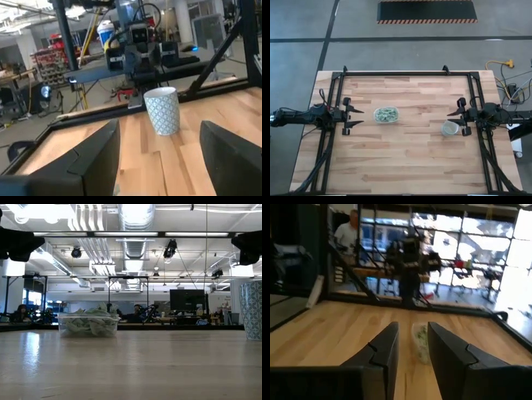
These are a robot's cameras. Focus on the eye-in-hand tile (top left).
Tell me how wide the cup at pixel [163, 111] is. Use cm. It's about 7.1 cm across.
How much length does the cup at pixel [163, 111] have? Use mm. I'd guess 121 mm.
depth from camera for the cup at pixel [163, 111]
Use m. The cup at pixel [163, 111] sits about 0.500 m away.
